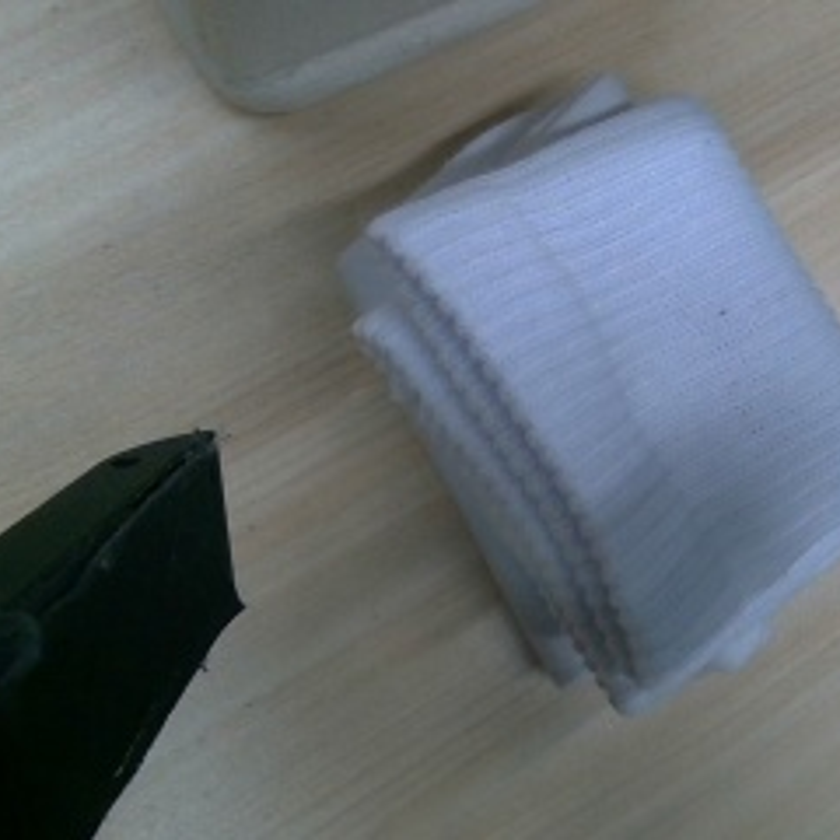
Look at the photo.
What does the white cloth measure across (centimetres)? Leave out the unit. 6.9
Need depth of the white cloth from the camera. I need it in centimetres. Leave out the unit. 10.7
